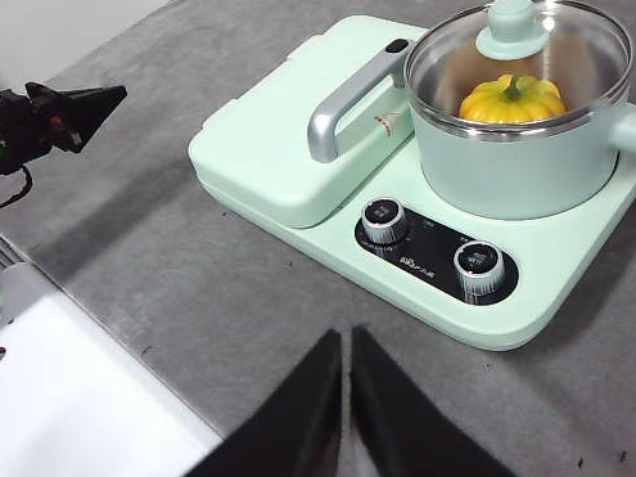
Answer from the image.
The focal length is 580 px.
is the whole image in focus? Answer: No, the dark gripper at the bottom edge is blurry while the appliance is fairly sharp.
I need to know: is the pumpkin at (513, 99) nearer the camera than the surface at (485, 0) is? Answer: yes
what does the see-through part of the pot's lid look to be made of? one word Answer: glass
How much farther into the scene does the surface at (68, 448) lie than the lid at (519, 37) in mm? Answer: approximately 86 millimetres
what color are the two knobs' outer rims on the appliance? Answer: silver
